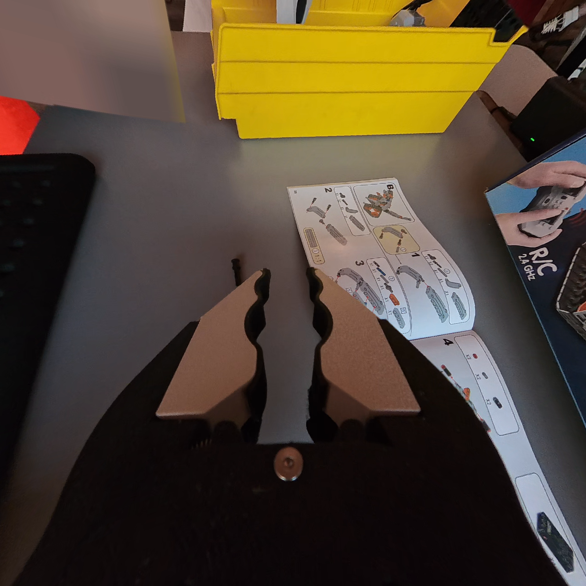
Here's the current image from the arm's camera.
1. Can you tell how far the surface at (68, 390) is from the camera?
6.6 inches
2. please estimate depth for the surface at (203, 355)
3.2 inches
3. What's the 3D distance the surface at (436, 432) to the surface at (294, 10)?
14.5 inches
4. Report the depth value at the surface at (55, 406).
6.4 inches
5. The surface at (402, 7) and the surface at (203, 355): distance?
20.8 inches
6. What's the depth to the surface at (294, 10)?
9.7 inches
